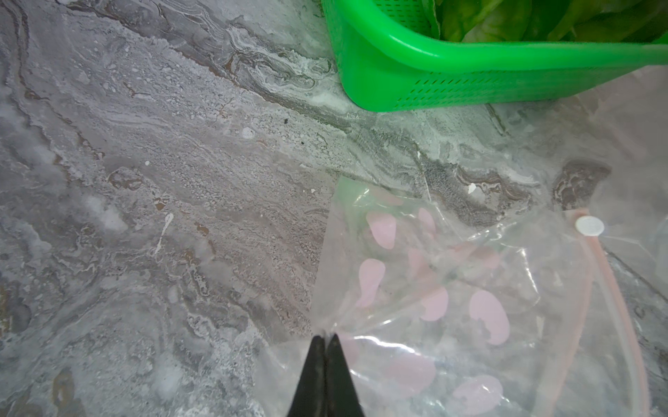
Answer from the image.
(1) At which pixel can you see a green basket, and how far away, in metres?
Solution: (469, 57), 0.131 meters
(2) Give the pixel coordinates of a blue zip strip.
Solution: I can't spot any blue zip strip.
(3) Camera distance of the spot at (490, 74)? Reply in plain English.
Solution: 0.175 meters from the camera.
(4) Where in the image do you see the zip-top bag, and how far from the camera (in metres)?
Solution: (451, 289), 0.200 meters
